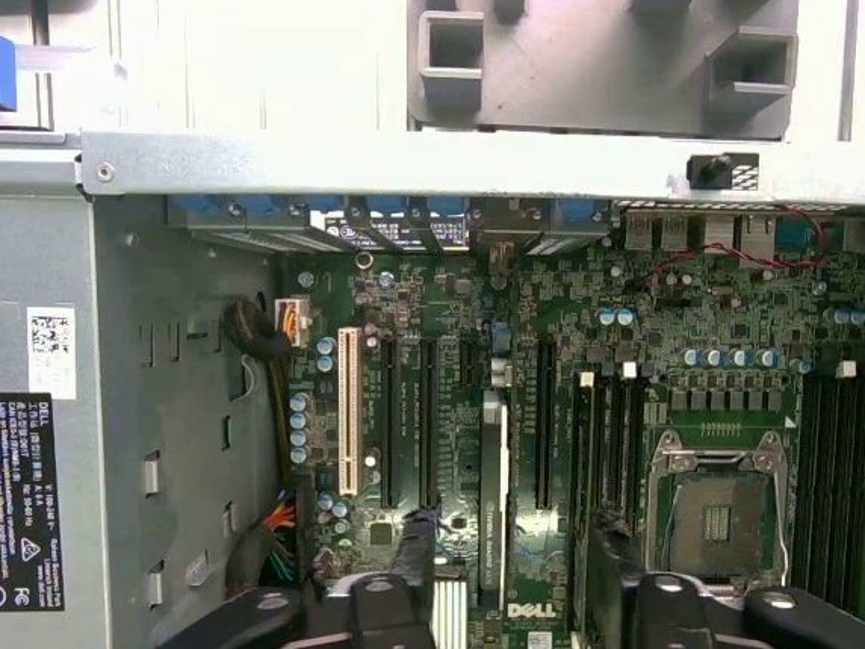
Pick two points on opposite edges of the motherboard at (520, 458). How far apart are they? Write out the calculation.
Physical size ≈ 27.7 cm
Endpoints: (299, 470), (815, 444)
Size in pixels = √((815 - 299)² + (470 - 444)²) = 517 px
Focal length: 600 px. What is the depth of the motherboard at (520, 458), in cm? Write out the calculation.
Distance from the camera = focal length × physical size / size in pixels = 600 × 27.7 / 517 = 32.1 cm
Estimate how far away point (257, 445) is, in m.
0.292
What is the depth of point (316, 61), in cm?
32.2
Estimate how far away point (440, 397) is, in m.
0.315
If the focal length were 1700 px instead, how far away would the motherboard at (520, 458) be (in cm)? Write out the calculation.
Distance from the camera = focal length × physical size / size in pixels = 1700 × 27.7 / 517 = 91.1 cm
